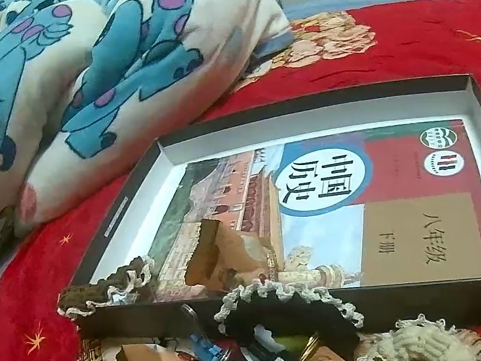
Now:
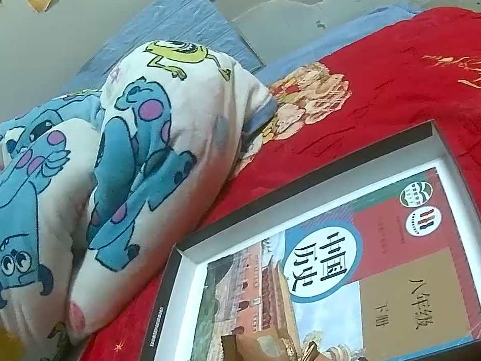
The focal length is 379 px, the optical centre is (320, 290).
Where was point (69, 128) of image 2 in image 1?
[78, 5]
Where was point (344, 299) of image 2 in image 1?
[344, 219]
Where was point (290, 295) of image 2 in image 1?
[279, 206]
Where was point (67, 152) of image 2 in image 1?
[69, 26]
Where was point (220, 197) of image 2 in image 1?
[214, 107]
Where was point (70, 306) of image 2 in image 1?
[24, 189]
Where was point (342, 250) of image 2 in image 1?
[348, 172]
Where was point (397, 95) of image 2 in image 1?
[425, 54]
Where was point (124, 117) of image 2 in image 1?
[142, 0]
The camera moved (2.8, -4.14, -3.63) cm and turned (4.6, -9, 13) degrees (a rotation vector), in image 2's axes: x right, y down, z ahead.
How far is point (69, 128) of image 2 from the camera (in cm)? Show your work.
In image 1: (78, 5)
Lens distortion: too large to triangulate
Depth ≈ 46.9 cm
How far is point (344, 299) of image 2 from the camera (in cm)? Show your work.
In image 1: (344, 219)
Lens distortion: small
With the camera's turn undone = (344, 219) rotated by (-4.6, 9, -13) degrees = (390, 238)
Shift in y = 238 − 299 = -61 px
Pixels from centre = 238 − 290 = -52 px
Depth = (focal length × move down − pixels from centre × move ahead) ÷ shift = (379 × (-4.14) − (-52) × (-3.63)) ÷ (-61) = (-1569.06 − 188.76) ÷ (-61) = -1757.82 ÷ (-61) = 28.8 cm
